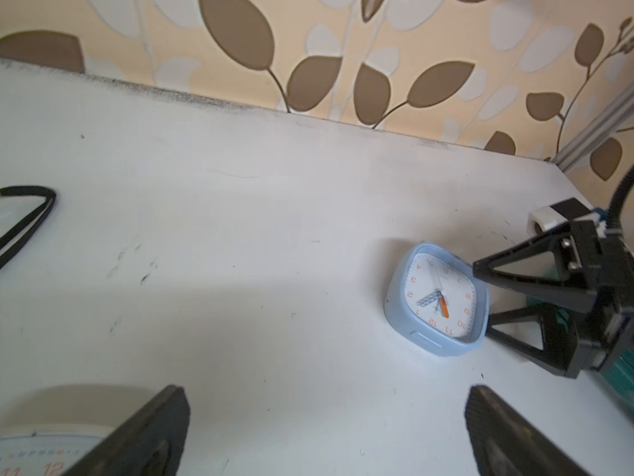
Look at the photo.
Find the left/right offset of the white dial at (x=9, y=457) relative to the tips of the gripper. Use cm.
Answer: 15.7 cm left
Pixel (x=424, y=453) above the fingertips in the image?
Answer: no
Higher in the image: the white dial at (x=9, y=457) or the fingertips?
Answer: the fingertips
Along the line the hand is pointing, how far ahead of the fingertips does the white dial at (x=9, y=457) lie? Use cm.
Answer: 1.7 cm
